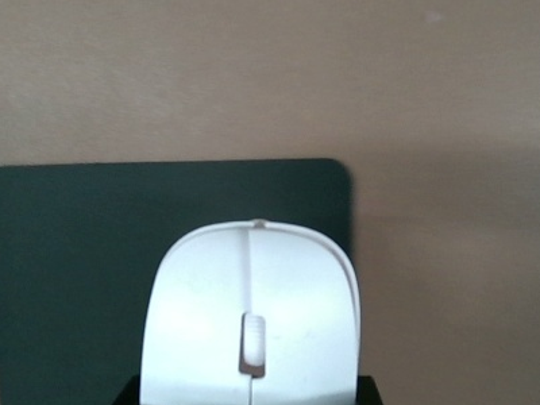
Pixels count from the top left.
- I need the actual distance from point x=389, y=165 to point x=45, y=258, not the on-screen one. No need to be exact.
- 153 millimeters.
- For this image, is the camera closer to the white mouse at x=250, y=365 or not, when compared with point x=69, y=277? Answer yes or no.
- Yes.
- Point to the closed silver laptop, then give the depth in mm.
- Not in this picture.
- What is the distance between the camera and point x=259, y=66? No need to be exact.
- 214 millimeters.
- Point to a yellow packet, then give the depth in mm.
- Yellow packet not visible.
